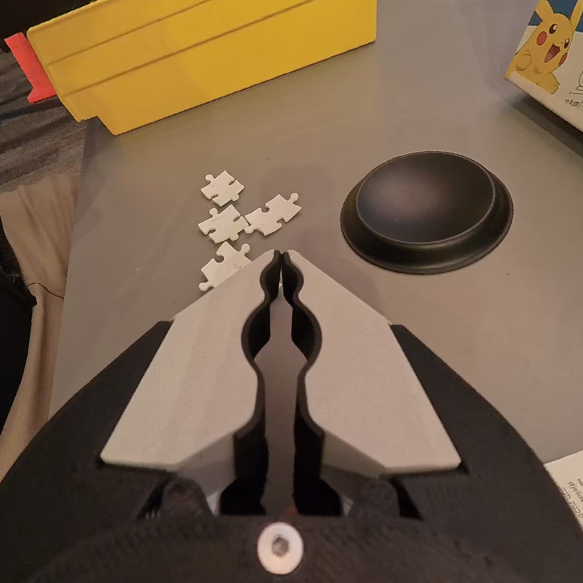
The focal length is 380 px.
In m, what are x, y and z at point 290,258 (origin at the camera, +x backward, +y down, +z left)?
(-0.126, -0.011, 0.001)

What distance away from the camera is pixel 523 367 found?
0.159 metres

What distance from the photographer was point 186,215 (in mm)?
270

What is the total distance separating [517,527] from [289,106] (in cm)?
32.7

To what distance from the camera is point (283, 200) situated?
250mm

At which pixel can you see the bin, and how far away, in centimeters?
(209, 37), 30.6 centimeters

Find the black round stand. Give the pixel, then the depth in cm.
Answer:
[427, 210], 20.3 cm

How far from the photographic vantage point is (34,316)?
265 mm

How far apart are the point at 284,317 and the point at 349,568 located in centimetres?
15.5

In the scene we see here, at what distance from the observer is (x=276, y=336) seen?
0.643 feet

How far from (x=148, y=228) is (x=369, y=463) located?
0.824ft

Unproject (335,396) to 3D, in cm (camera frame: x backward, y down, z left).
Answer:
(-7.7, 2.1, -0.9)

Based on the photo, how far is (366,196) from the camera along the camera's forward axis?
0.219 m

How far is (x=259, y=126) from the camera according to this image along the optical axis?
12.27 inches

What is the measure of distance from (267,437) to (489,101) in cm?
25.7

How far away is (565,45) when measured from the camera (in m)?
0.203
